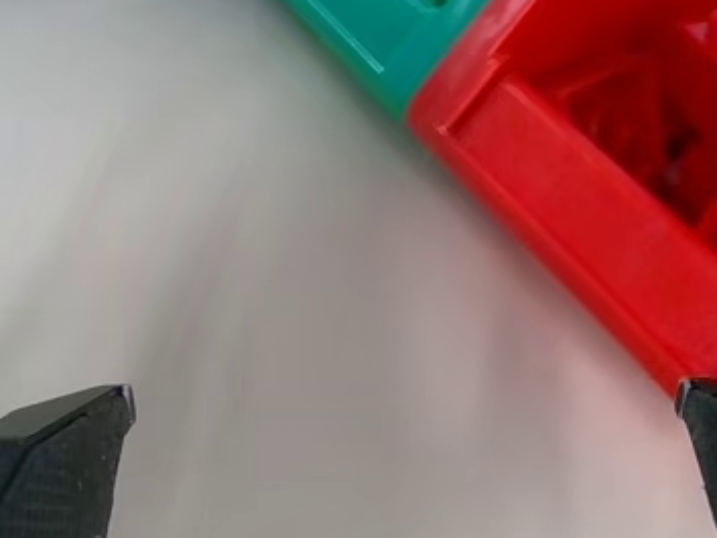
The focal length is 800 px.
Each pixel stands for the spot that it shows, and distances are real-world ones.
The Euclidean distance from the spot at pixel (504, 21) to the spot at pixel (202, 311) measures ten centimetres.
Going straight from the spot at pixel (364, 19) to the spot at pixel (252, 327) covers nine centimetres.
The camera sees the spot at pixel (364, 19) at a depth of twenty-three centimetres.
